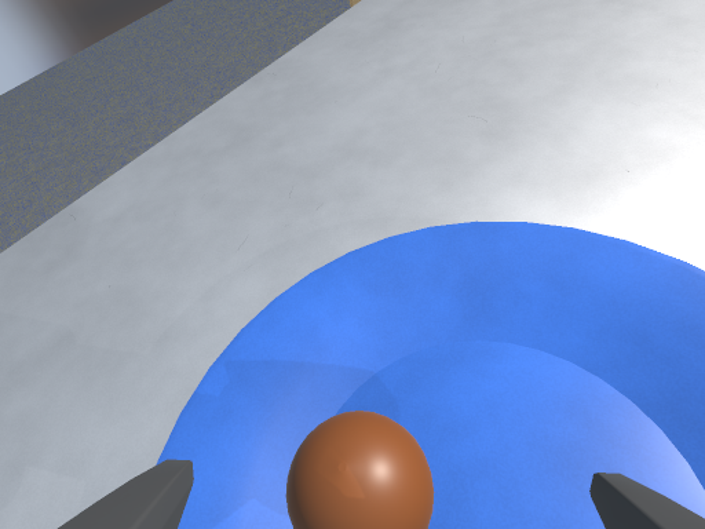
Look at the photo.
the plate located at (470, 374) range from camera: 15.1 centimeters
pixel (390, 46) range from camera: 34.2 centimeters
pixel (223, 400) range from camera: 14.9 centimeters
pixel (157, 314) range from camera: 20.9 centimeters
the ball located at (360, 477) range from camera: 10.0 centimeters
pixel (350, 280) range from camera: 17.1 centimeters
